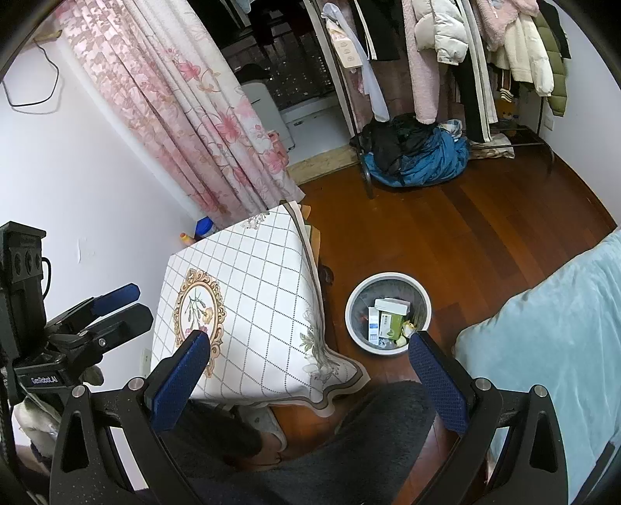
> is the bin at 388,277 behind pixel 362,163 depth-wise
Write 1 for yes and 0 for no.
0
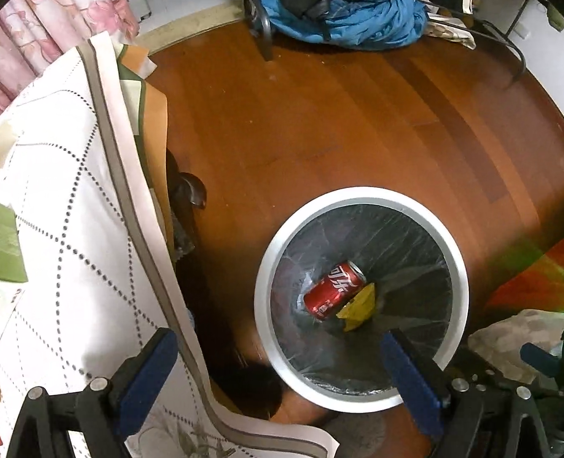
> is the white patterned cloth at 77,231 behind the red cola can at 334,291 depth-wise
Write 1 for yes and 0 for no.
0
